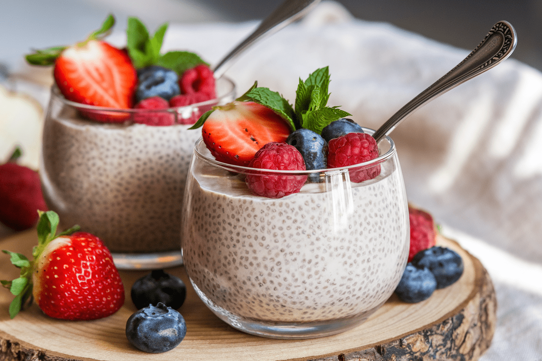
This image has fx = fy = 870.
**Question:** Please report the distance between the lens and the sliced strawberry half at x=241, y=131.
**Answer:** 30.2 centimeters

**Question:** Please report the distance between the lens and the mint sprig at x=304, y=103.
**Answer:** 31.3 centimeters

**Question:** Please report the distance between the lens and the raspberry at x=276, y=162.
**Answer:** 28.4 centimeters

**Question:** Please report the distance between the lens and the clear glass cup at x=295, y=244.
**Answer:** 28.8 centimeters

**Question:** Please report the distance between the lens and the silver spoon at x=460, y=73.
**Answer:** 31.0 centimeters

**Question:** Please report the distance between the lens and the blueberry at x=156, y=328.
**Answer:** 30.5 centimeters

